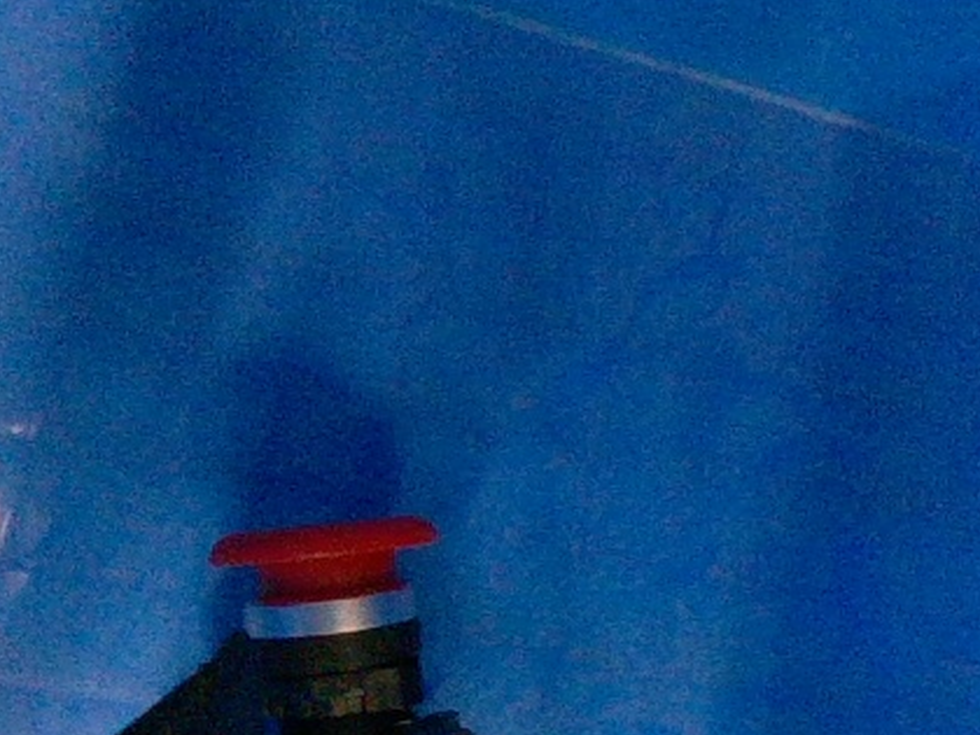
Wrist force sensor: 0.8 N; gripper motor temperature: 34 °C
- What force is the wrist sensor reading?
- The wrist force sensor reads 0.8 N.
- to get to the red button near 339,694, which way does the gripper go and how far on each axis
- 4.2 centimetres left, 3.9 centimetres down, 3.8 centimetres forward
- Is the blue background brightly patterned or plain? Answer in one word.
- Plain
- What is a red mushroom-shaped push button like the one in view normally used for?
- Emergency stopping a machine
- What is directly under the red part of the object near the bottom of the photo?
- A silver metal ring
